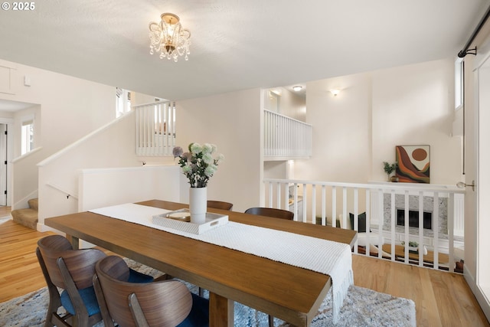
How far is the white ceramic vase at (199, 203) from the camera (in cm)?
160.3
